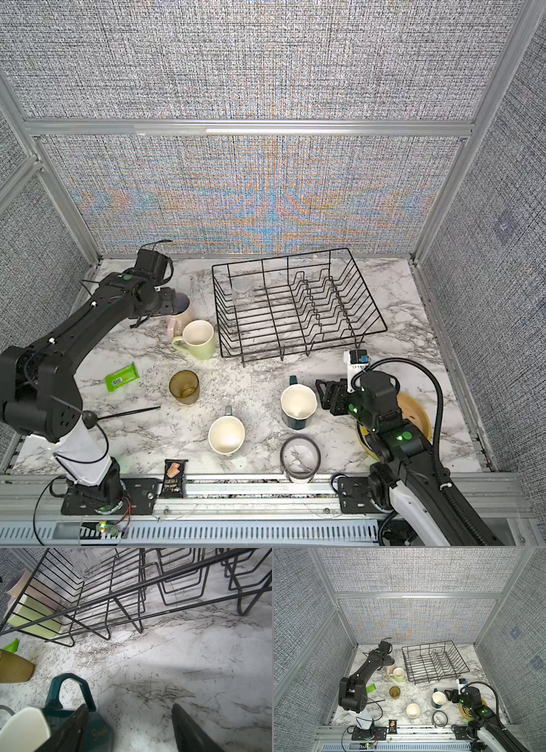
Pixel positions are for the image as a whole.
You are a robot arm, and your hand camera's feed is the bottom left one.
Give the up/down error between the gripper's forward axis and the dark teal mug at <97, 732>, measured in the wrist camera view.
(a) 2 inches up
(b) 2 inches down

b

Quick one: is the dark teal mug at <97, 732> leftward of the tool tip?
(a) Yes
(b) No

a

